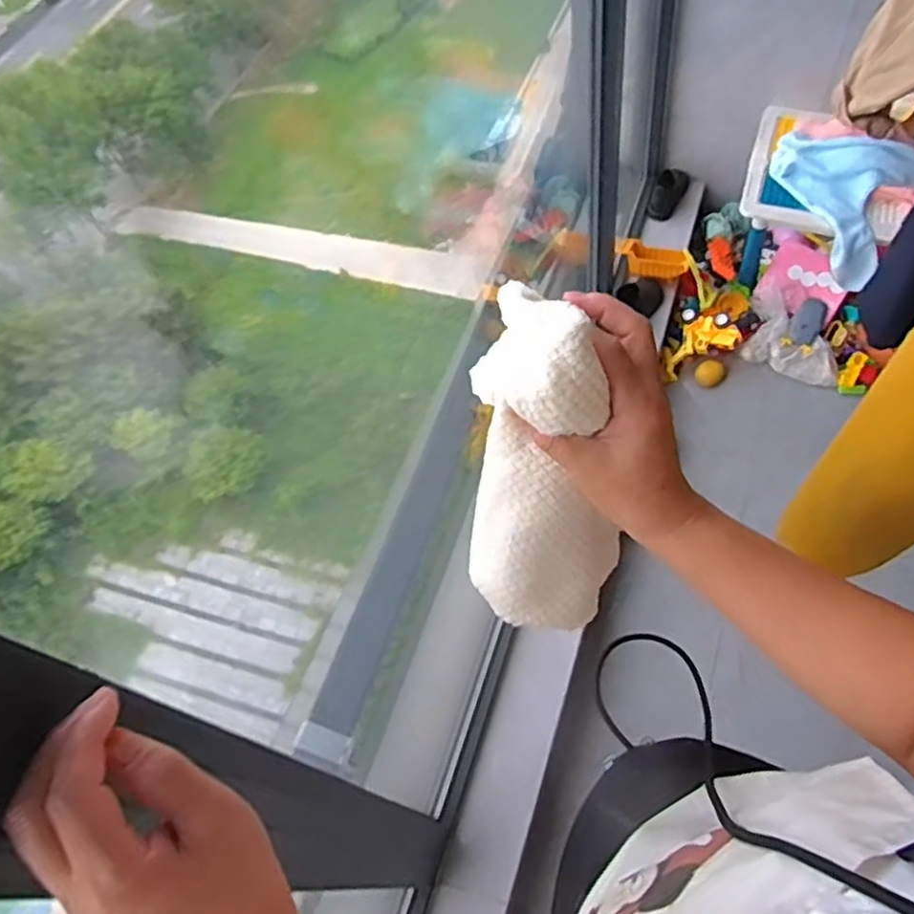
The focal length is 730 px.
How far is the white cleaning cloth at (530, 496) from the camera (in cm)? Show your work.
Edges: (528, 286), (526, 628)
True span ≈ 20.9 cm
Span in pixels = √((528 - 526)² + (628 - 286)²) = 342 px
Distance = focal length · true span / span in pixels = 730 · 20.9 / 342 = 44.6 cm
